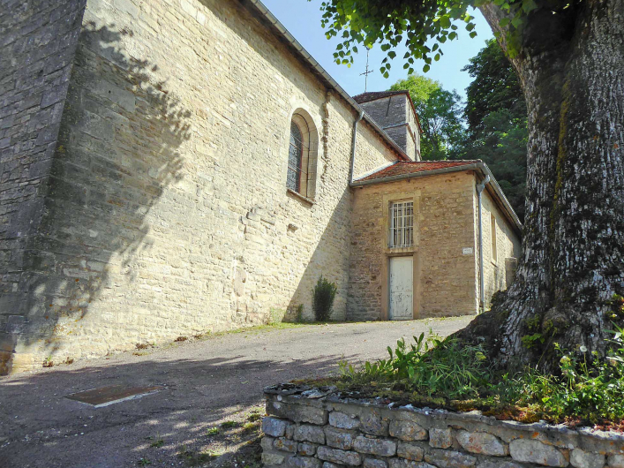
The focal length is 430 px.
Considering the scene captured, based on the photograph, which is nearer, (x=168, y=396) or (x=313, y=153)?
(x=168, y=396)

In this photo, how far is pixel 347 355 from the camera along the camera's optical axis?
5577mm

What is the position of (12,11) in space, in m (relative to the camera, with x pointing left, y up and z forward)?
(4.83, 3.60, 6.94)

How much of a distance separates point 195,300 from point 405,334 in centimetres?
372

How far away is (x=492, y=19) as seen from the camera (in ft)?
13.9

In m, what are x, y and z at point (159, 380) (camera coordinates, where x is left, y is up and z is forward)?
(1.67, -1.60, 4.69)

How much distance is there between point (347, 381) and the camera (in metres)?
3.10

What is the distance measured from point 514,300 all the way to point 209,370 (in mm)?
3552

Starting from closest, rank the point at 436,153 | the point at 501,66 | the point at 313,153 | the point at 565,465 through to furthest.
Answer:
the point at 565,465
the point at 313,153
the point at 501,66
the point at 436,153

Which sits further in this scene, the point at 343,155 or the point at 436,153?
the point at 436,153

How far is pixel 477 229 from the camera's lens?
1134 centimetres

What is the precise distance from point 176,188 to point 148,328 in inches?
93.1

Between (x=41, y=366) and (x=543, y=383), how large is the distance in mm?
5521

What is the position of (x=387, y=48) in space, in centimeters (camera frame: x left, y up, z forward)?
(-96, 238, 548)

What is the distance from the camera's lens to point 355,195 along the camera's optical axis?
43.3ft

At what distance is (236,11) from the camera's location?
29.4ft

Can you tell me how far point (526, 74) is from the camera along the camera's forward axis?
391cm

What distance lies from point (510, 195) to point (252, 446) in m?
19.0

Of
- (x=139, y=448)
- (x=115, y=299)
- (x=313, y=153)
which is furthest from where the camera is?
(x=313, y=153)

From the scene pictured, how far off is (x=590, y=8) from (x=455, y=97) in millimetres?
27911

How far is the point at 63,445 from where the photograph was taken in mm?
3021

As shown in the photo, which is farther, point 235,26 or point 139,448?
point 235,26

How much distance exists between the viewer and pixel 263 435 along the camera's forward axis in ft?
10.2
